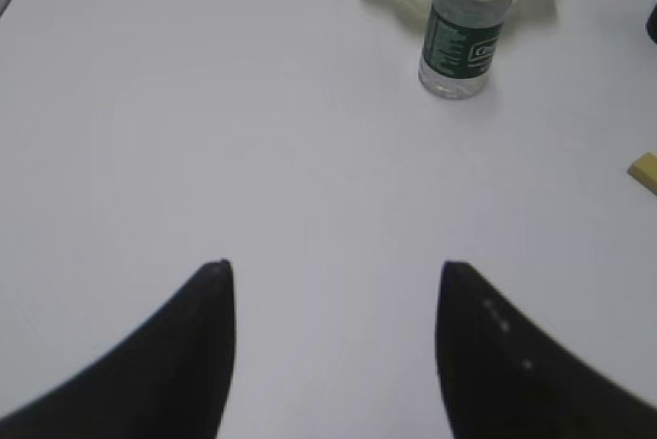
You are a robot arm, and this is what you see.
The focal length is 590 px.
end effector lateral offset to the yellow eraser @ (649,170)	right 24.2 centimetres
TCP to the yellow eraser @ (649,170) along tool axis	31.0 centimetres
